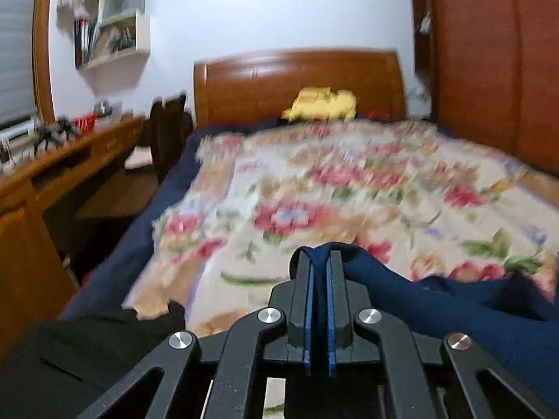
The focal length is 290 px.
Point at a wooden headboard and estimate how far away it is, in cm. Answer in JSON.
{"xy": [249, 87], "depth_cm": 163.6}
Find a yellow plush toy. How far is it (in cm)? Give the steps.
Location: (316, 102)
Edge pixels: (293, 104), (355, 102)
Span in pixels = √((355 - 293)² + (104 - 102)²) = 62 px
Actual span ≈ 36.3 cm
Distance = focal length × actual span / span in pixels = 290 × 36.3 / 62 = 169.8 cm
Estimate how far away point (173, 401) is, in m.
0.045
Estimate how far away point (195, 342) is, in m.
0.065
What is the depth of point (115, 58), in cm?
141.0
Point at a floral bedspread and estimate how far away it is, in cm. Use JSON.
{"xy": [433, 203], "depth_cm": 72.3}
